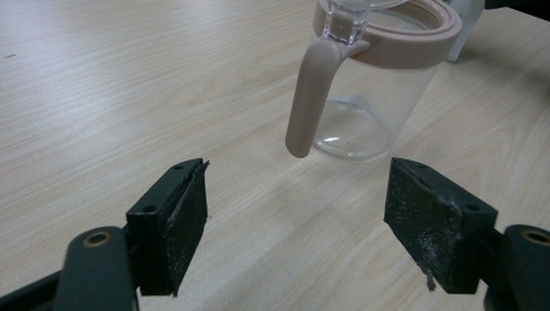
Work out how far the jug @ (376, 83) is from the camera's viewpoint.
=> 15.5cm
Looking at this photo, what's the depth of pixel (66, 175)?
=> 17.4cm
Does pixel (382, 78) lie beyond 10cm of the camera? (yes/no)
=> yes
